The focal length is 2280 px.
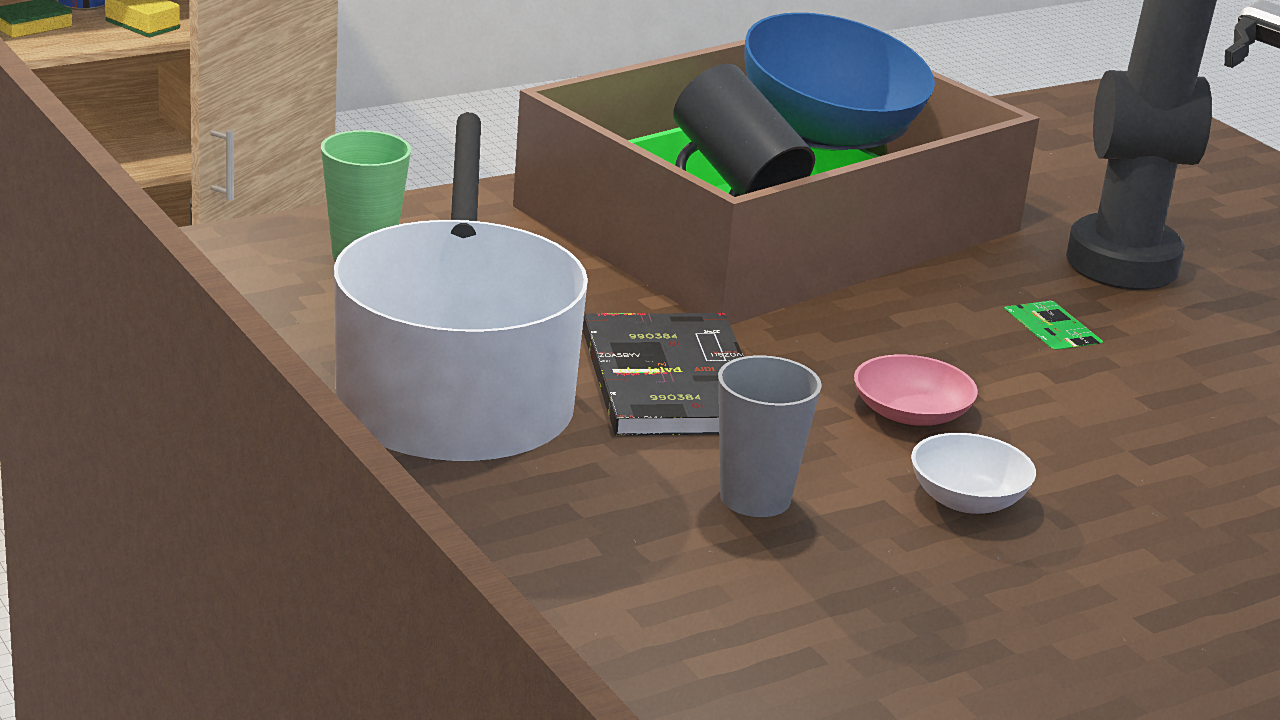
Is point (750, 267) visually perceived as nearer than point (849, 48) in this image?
Yes

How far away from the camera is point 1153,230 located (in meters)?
2.144

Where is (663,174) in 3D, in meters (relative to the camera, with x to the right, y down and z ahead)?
(0.021, -0.164, 2.015)

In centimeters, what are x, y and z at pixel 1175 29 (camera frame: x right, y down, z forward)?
(47.7, -29.5, 203.3)

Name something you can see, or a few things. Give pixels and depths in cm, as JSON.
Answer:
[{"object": "cup", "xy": [363, 183], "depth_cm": 200.6}]

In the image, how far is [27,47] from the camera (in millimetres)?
3220

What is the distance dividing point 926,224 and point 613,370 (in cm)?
41.1

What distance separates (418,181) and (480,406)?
2.776 meters

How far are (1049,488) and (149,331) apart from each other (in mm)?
708

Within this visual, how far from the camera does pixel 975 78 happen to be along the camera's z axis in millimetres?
5252

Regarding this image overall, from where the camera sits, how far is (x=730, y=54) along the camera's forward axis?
2.300 m

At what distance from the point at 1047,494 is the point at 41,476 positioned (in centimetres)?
87.4

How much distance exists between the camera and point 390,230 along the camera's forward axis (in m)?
1.865

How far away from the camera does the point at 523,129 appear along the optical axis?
7.080 ft

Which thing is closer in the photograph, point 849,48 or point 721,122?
point 721,122

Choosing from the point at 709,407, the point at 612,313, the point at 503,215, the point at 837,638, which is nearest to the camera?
the point at 837,638

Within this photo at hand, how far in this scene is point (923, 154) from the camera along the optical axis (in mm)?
2097

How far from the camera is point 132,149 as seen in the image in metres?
3.449
